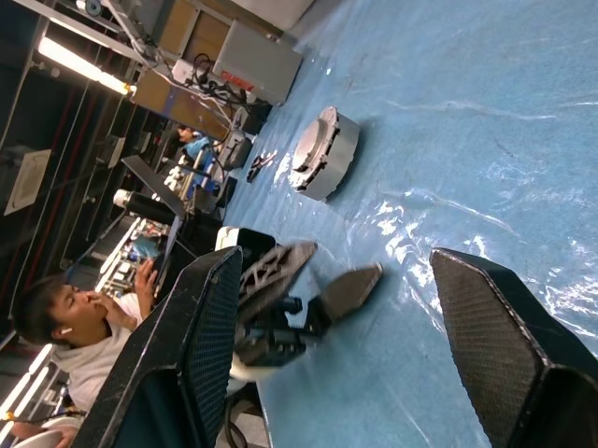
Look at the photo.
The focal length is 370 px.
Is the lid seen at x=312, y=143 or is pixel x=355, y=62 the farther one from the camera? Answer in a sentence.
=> Comparing pixel x=355, y=62 and the lid seen at x=312, y=143, the more distant object is pixel x=355, y=62.
